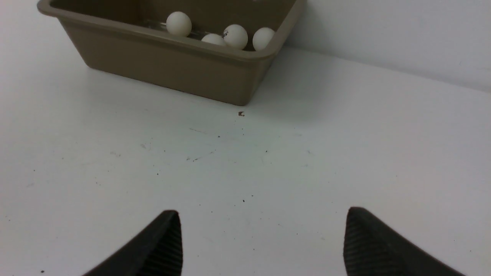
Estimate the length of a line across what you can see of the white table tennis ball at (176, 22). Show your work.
True size: about 3.9 cm
Edge pixels: (166, 21), (191, 25)
Apparent size = sqrt((191 - 166)^2 + (25 - 21)^2) = 25 px
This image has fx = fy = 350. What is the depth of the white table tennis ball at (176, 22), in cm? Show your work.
Distance = focal length * true size / apparent size = 350 * 3.9 / 25 = 54.6 cm
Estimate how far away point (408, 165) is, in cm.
40.5
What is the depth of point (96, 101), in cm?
44.4
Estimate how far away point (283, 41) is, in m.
0.410
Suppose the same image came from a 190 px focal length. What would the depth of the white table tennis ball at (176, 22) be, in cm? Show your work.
Distance = focal length * true size / apparent size = 190 * 3.9 / 25 = 29.6 cm
